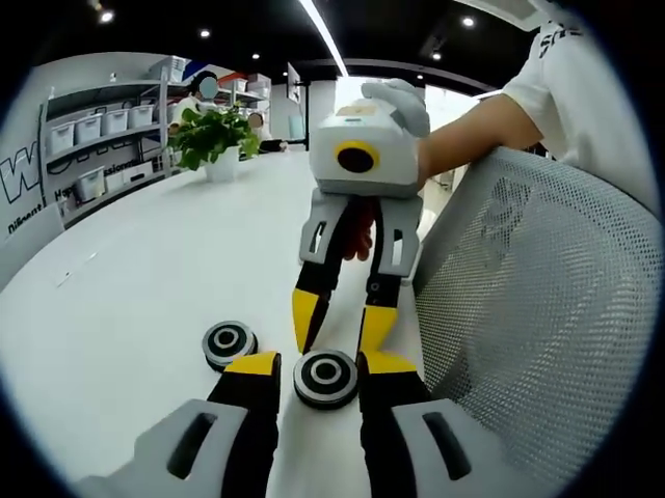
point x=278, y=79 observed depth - 428.9 cm
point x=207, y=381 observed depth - 12.6 cm
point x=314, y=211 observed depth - 17.3 cm
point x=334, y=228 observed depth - 16.4 cm
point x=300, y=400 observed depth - 12.3 cm
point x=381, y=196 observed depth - 15.8 cm
